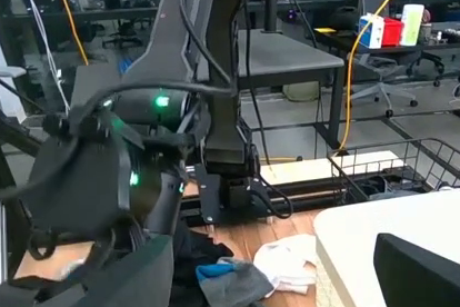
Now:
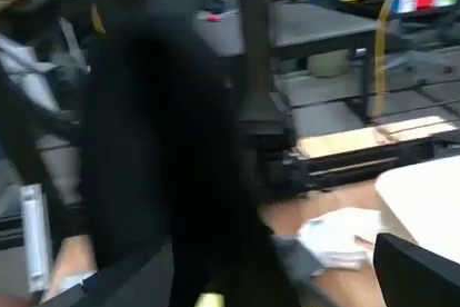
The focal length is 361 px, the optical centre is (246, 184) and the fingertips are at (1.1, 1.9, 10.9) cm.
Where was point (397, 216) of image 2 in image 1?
[327, 251]
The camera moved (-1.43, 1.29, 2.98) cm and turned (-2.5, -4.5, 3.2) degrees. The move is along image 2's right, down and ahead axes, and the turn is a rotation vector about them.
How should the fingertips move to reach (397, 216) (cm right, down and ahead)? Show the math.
Match in image 1: (327, 251)
Lens distortion: small
Corrected for the turn = (327, 251) rotated by (2.5, 4.5, -3.2) degrees = (360, 231)
Parallax in x = 360 - 397 = -37 px
Pixels from centre = 360 - 246 = 114 px
Depth = (focal length * move right - pixels from centre * move ahead) / parallax = (361 * (-1.43) - 114 * 2.98) / (-37) = (-516.23 - 339.72) / (-37) = -855.95 / (-37) = 23.1 cm
Right of the camera = (x - centre x) * depth / focal length = (397 - 246) * 23.1 / 361 = 9.7 cm
Down from the camera = (y - centre y) * depth / focal length = (216 - 184) * 23.1 / 361 = 2.0 cm
Offset = (right, down, depth) - fingertips = (9.7, 2.0, 23.1) - (1.1, 1.9, 10.9) = (8.6, 0.1, 12.2) cm
Would the fingertips close on that exact spot? no
